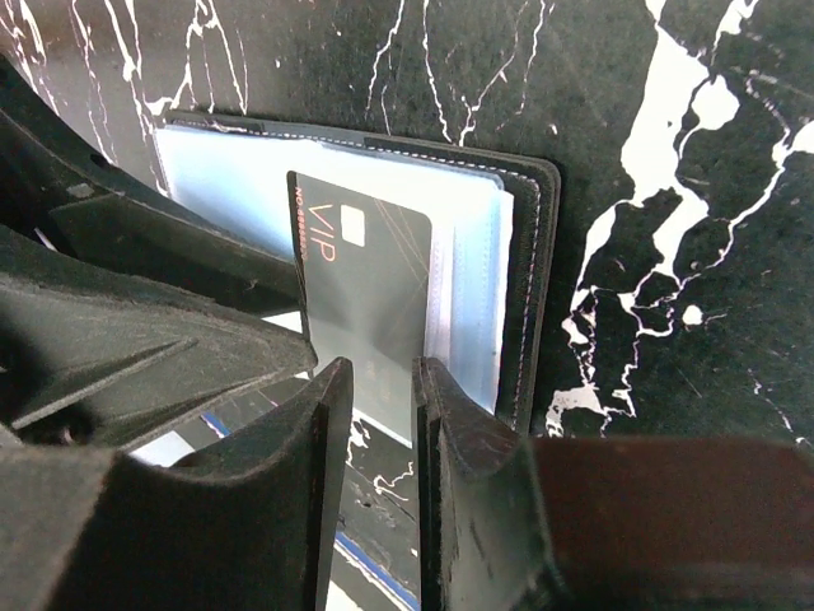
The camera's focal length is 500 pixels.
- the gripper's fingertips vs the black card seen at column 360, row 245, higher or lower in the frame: lower
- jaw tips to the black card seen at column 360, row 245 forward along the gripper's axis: 1.1 in
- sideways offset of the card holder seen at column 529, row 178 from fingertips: right by 1.4 in
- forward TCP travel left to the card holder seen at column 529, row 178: 0.6 in
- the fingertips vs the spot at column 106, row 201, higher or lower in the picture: lower
